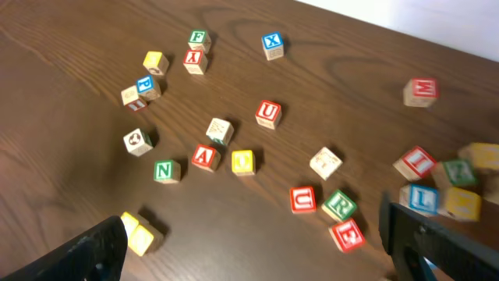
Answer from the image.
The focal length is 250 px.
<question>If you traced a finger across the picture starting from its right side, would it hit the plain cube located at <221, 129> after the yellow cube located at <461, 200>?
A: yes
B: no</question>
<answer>A</answer>
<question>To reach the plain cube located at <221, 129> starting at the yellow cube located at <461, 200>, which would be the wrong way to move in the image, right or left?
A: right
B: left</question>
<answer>A</answer>
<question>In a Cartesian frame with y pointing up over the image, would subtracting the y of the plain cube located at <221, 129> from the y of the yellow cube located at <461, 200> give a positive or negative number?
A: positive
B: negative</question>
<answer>B</answer>
